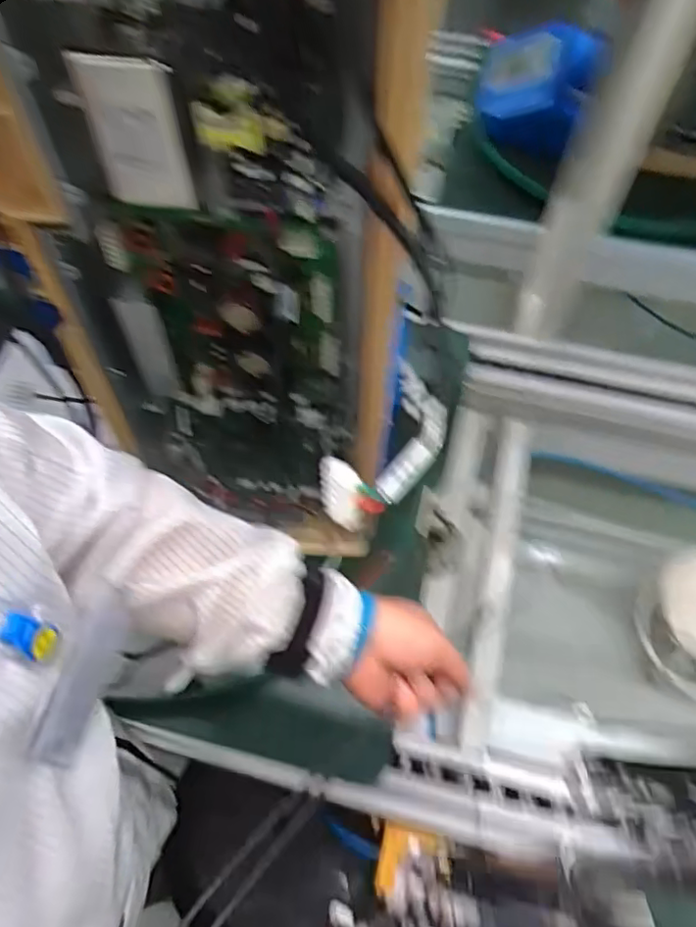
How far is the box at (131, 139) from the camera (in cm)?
37.0
